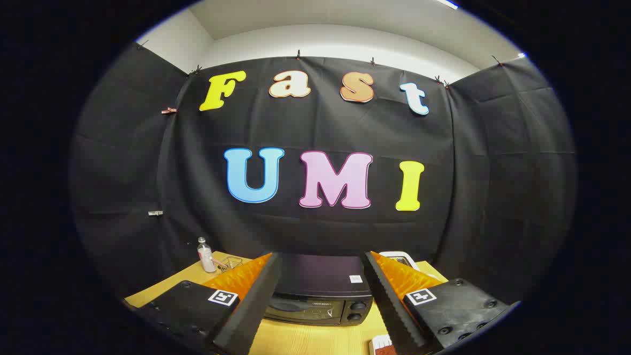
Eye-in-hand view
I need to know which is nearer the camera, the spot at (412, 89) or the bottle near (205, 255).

The nearer one is the bottle near (205, 255).

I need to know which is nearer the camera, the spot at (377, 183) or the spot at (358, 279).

The nearer one is the spot at (358, 279).

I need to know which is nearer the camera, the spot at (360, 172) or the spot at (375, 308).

The nearer one is the spot at (375, 308).

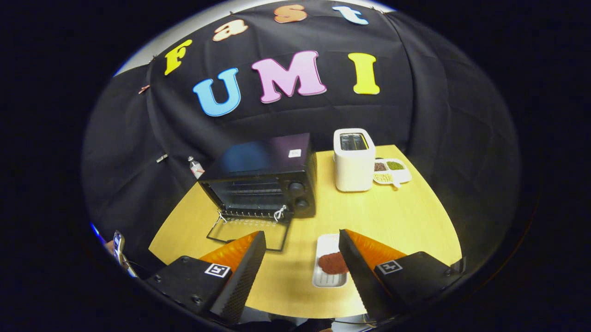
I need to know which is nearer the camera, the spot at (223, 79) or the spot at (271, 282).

The nearer one is the spot at (271, 282).

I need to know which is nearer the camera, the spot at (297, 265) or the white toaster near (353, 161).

The nearer one is the spot at (297, 265).

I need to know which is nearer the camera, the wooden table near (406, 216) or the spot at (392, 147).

The nearer one is the wooden table near (406, 216).

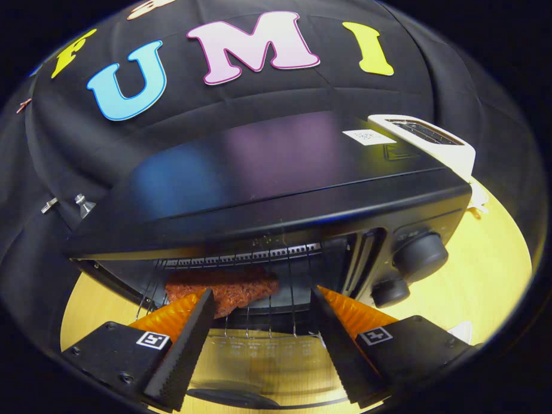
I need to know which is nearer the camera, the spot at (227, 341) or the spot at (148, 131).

The nearer one is the spot at (227, 341).

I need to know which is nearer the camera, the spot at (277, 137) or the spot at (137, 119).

The nearer one is the spot at (277, 137).

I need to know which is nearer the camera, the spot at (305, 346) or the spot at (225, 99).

The nearer one is the spot at (305, 346).

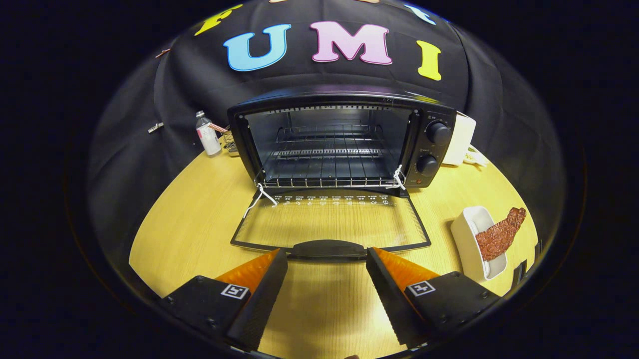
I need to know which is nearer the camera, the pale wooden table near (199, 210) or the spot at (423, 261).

The nearer one is the spot at (423, 261).

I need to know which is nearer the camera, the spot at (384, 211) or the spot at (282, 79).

The nearer one is the spot at (384, 211).

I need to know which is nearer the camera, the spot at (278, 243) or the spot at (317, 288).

The nearer one is the spot at (317, 288).

